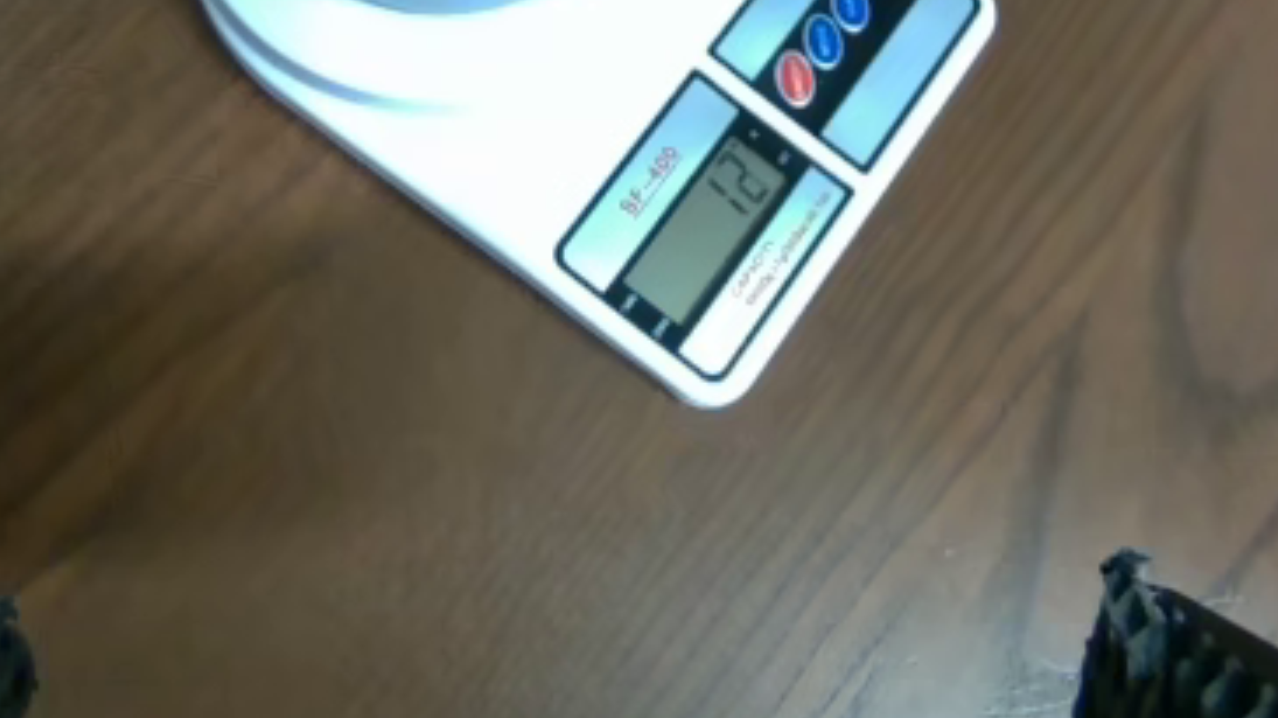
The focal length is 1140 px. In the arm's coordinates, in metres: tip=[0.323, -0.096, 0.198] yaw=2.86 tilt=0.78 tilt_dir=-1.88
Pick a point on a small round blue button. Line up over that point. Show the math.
Small round blue button: at (852, 5)
Spot straight below the gripper: (529, 628)
Gap right in the image ≈ 0.089 m
Gap up in the image ≈ 0.170 m
Image right, in the arm's axes = (cos(yaw), sin(yaw)) = (cos(2.86), sin(2.86)) = (-0.961, 0.278)
Image up, in the arm's axes = (-sin(yaw), cos(yaw)) = (-0.278, -0.961)
Move = gap right × image right + gap up × image up = 0.089 × (-0.961, 0.278) + 0.170 × (-0.278, -0.961) = (-0.133, -0.139) m
Goal = tip + move = (0.323, -0.096) + (-0.133, -0.139) = (0.190, -0.235) m
Length of the move = √((-0.133)² + (-0.139)²) = 0.192 m
Already lined up (within 0.02 m)? 0.192 ≥ 0.02, so no
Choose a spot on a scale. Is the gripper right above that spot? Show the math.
Scale: at (649, 127)
Spot straight below the gripper: (529, 628)
Gap right in the image ≈ 0.030 m
Gap up in the image ≈ 0.129 m
Image right, in the arm's axes = (cos(yaw), sin(yaw)) = (cos(2.86), sin(2.86)) = (-0.961, 0.278)
Image up, in the arm's axes = (-sin(yaw), cos(yaw)) = (-0.278, -0.961)
Move = gap right × image right + gap up × image up = 0.030 × (-0.961, 0.278) + 0.129 × (-0.278, -0.961) = (-0.065, -0.116) m
Goal = tip + move = (0.323, -0.096) + (-0.065, -0.116) = (0.258, -0.212) m
Length of the move = √((-0.065)² + (-0.116)²) = 0.133 m
Lined up (within 0.02 m)? 0.133 ≥ 0.02, so no
